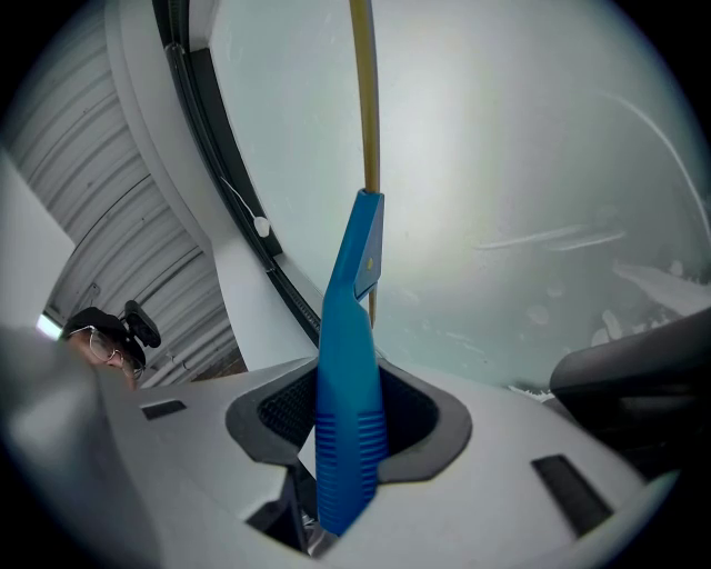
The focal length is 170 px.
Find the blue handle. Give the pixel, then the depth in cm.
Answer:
(347, 422), 6.5 cm

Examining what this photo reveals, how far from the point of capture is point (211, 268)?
4.368ft

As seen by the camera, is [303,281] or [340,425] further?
[303,281]

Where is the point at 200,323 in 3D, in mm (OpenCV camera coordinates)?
(-1762, 496, 1500)

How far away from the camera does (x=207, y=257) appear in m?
1.250

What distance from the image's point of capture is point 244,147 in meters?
0.330

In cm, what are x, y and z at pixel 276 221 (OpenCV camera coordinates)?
(-25.7, -19.5, 50.8)

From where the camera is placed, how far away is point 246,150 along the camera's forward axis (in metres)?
0.338

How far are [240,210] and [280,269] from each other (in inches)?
10.54

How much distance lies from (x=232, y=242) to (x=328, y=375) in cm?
120.0

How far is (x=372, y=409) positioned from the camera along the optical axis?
68 mm

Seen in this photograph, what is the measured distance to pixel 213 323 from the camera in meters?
1.611

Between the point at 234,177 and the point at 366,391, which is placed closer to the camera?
the point at 366,391

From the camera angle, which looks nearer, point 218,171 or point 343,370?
point 343,370

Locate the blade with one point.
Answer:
(363, 90)

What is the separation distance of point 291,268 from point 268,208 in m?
0.241

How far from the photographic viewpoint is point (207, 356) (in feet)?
4.462

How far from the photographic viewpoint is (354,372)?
75 mm

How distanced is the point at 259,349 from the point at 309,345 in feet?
0.616
